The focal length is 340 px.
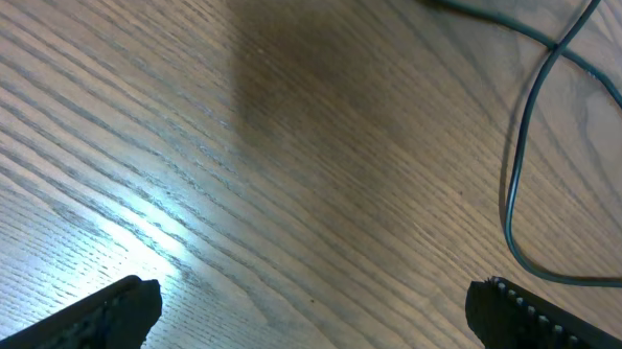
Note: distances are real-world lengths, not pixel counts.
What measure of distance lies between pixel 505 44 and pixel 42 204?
11.31 inches

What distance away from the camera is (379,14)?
0.196m

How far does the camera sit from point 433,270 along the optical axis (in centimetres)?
23.4

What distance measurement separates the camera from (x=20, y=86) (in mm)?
169

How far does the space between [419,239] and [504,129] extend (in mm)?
94

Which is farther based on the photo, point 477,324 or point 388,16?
point 388,16

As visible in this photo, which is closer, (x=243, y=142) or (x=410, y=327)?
(x=243, y=142)

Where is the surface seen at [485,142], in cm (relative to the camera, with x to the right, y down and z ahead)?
(11.7, -2.1, 22.4)

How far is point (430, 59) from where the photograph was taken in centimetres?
20.7

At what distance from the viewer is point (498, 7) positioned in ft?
0.687

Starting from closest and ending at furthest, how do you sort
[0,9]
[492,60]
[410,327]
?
1. [0,9]
2. [492,60]
3. [410,327]

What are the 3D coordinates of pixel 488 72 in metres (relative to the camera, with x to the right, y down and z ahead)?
(0.115, -0.066, 0.216)

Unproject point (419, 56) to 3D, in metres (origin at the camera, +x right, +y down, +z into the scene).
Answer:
(0.066, -0.072, 0.205)

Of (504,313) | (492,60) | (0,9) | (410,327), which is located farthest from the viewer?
(410,327)

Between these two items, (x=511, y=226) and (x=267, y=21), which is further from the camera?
(x=511, y=226)

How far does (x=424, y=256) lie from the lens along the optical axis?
0.757 feet

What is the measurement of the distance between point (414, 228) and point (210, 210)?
0.430 ft

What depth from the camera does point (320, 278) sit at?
0.218m

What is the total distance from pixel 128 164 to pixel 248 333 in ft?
0.414

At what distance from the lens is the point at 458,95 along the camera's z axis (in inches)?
8.45

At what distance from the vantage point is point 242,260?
0.677ft

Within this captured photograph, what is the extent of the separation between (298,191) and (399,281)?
9.6cm

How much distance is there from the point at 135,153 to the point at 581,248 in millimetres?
322
